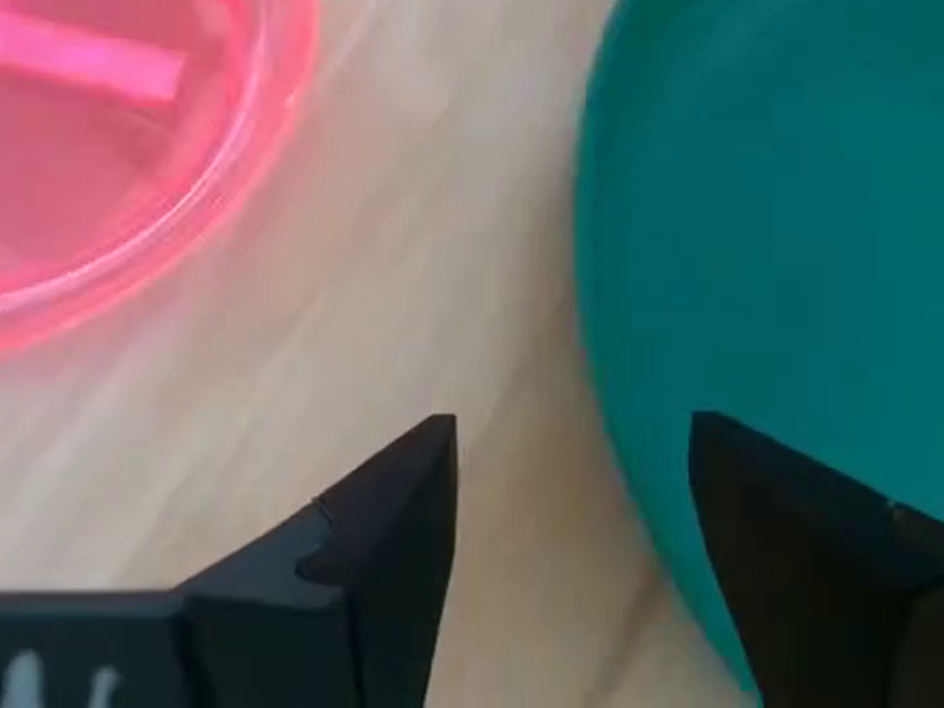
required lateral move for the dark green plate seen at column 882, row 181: right
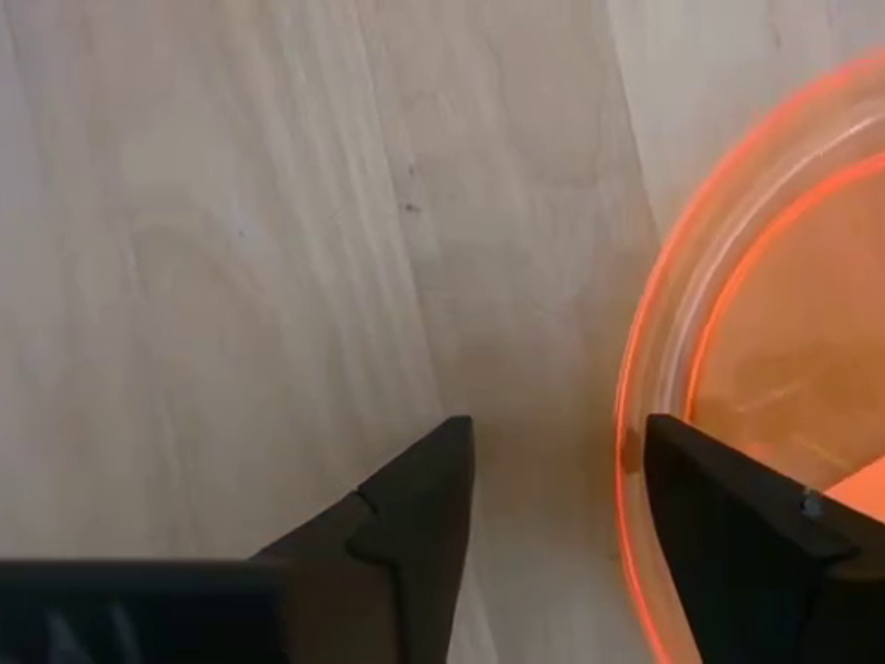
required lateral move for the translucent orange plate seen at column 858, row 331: right
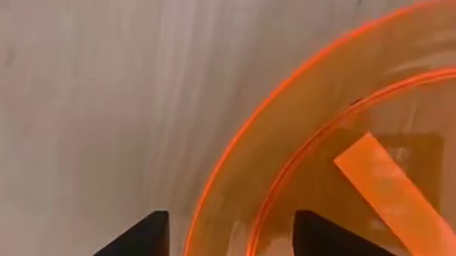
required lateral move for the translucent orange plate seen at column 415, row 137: right
